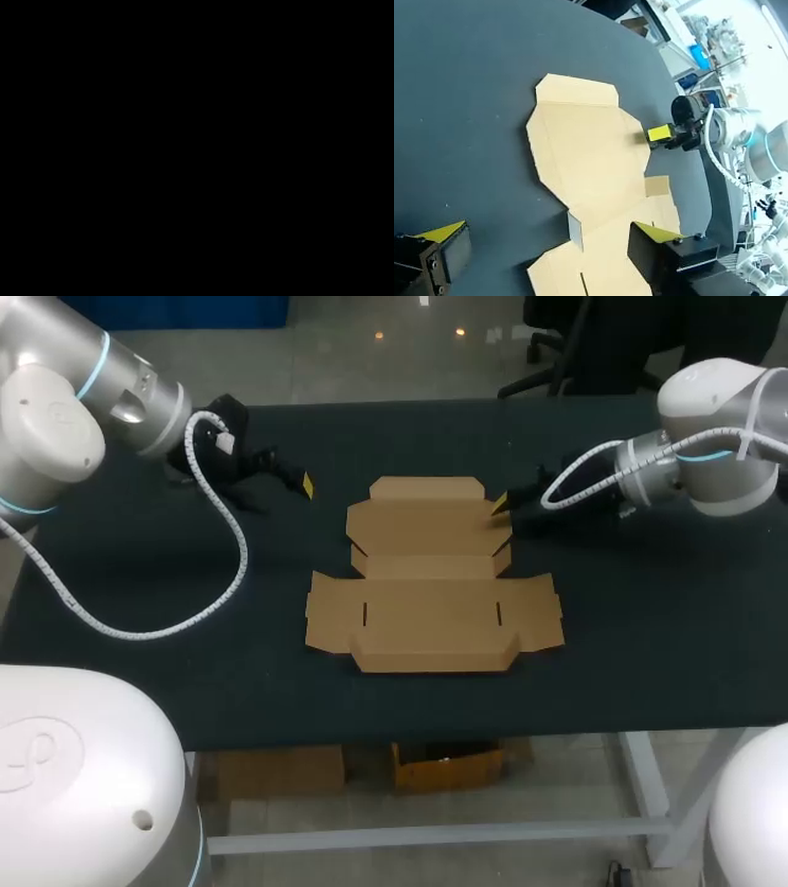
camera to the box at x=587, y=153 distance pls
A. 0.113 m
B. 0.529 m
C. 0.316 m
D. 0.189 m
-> C
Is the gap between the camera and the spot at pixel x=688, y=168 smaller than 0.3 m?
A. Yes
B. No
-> B
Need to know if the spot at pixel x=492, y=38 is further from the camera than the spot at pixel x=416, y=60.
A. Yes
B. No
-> A
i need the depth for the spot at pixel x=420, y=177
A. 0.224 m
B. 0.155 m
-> B
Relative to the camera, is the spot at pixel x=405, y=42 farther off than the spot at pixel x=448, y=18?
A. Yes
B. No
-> B
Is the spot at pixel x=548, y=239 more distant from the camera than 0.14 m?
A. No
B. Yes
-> B
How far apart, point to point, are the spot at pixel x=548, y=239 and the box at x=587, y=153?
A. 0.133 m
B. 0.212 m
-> A
